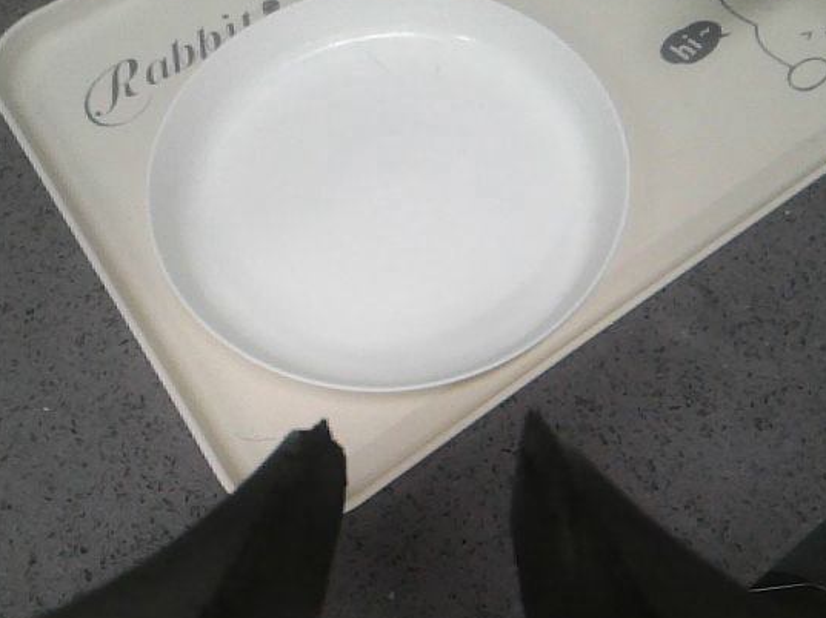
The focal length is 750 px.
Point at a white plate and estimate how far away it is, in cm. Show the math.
Location: (389, 169)
Edge pixels: (149, 188), (626, 188)
Size in pixels = 626 - 149 = 477 px
Physical size ~ 18.3 cm
Distance from the camera = focal length * physical size / size in pixels = 750 * 18.3 / 477 = 28.8 cm
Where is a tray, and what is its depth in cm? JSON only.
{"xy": [736, 114], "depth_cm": 32.0}
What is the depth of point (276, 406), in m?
0.273
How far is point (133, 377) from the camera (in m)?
0.282
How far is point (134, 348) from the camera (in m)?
0.287
